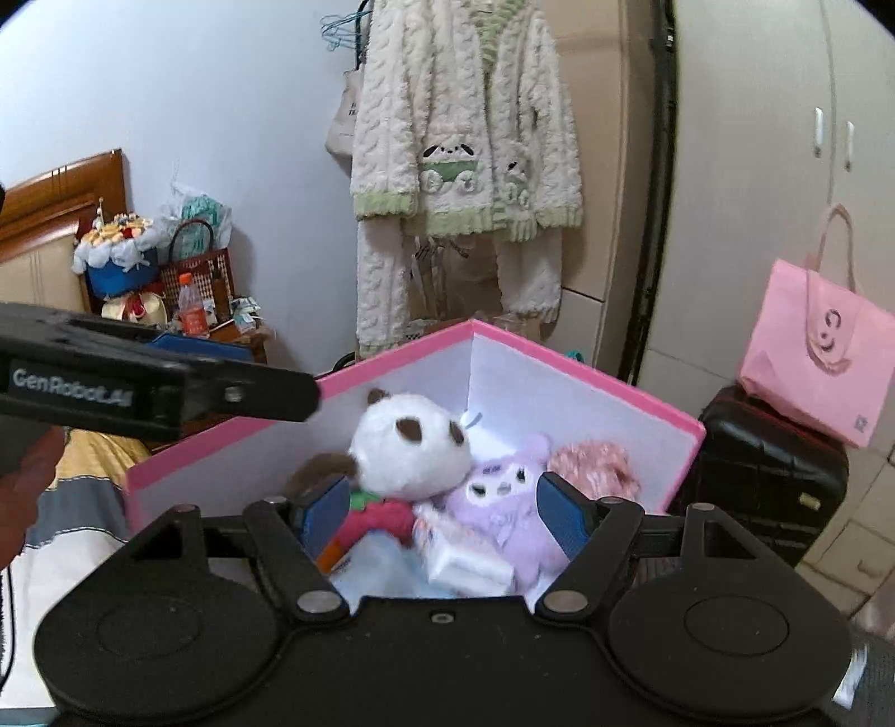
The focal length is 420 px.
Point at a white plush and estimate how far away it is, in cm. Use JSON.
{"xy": [411, 448], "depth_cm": 25.5}
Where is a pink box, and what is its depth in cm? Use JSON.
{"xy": [224, 442], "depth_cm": 22.0}
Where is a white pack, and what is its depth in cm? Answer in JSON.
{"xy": [467, 562], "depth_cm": 19.4}
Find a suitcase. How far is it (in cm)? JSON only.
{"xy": [767, 465], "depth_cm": 56.9}
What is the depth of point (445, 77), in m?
0.65
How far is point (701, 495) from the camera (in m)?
0.69
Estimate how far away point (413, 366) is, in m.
0.31
